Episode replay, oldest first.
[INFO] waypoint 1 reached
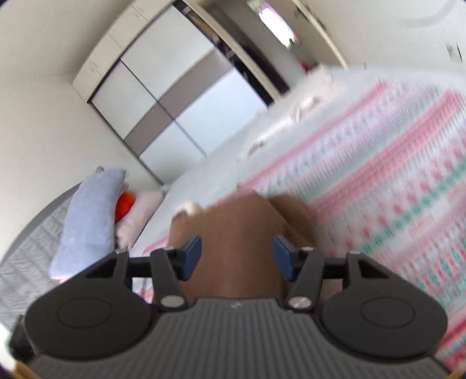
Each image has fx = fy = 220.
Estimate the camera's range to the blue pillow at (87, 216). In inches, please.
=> ~42.6 inches.
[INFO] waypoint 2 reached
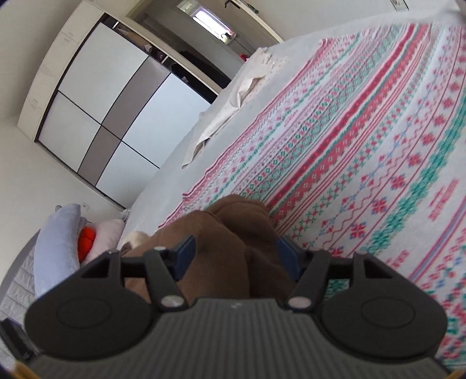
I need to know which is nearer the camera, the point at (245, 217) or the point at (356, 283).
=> The point at (356, 283).
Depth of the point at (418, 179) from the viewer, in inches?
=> ~5.1 inches.
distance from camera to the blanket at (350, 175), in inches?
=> ~7.8 inches.
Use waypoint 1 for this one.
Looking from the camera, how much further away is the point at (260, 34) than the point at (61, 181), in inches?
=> ~57.8 inches.
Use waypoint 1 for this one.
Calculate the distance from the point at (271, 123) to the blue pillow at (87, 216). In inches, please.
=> ~46.5 inches.
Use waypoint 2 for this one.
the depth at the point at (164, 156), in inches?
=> ~85.9 inches.
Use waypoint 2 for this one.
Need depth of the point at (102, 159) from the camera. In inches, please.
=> ~81.8 inches.
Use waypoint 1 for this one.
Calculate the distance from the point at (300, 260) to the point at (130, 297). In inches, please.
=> ~2.9 inches.
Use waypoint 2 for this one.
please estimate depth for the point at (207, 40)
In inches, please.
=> ~117.2 inches.
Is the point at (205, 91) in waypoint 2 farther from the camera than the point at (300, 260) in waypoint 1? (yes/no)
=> Yes.
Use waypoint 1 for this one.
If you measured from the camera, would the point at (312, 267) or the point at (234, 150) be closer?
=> The point at (312, 267).
